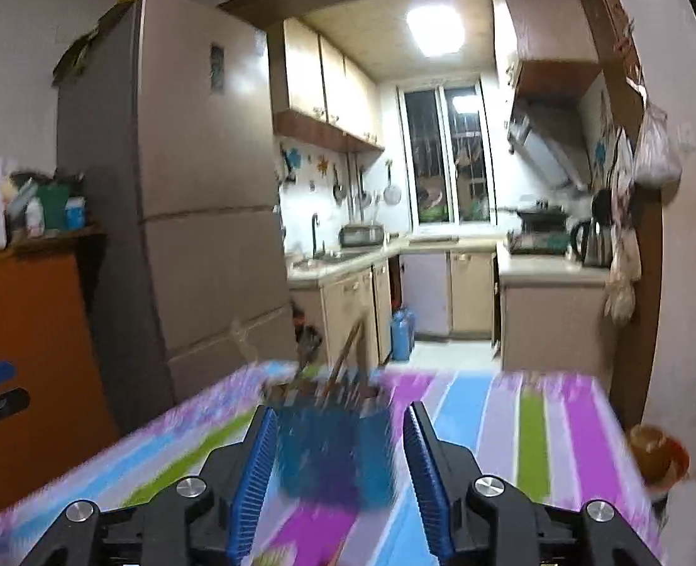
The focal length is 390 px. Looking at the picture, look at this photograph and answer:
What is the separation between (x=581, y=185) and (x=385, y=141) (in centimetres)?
200.2

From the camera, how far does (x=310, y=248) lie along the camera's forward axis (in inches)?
109.19

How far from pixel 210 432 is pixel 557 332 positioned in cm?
135.0

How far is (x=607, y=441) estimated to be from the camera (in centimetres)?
41.9

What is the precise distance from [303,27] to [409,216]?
1.929m

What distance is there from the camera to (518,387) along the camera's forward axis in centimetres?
63.5

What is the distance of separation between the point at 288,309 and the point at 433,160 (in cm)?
256.1

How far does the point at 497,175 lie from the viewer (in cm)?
313.6

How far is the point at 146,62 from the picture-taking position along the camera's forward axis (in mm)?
782

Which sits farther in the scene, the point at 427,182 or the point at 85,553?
the point at 427,182

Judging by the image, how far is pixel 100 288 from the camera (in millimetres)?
1001

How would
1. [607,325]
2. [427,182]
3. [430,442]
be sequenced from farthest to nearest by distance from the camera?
[427,182] → [607,325] → [430,442]

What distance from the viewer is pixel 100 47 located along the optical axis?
0.858m

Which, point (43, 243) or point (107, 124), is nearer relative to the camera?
point (43, 243)

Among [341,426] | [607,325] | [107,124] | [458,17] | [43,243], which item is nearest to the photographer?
[341,426]

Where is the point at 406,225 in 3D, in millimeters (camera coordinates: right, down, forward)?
(528, -522, 3461)

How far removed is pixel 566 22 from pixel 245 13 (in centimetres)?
139.5

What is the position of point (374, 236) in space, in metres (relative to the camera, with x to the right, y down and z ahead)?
(0.217, -0.381, 3.180)

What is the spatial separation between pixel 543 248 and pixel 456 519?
2.060 meters

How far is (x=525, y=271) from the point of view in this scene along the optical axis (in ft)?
4.741

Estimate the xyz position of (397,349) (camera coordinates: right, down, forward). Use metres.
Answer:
(0.356, 0.482, 2.768)

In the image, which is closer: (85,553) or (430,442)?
(85,553)

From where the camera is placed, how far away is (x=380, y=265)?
261.2 cm
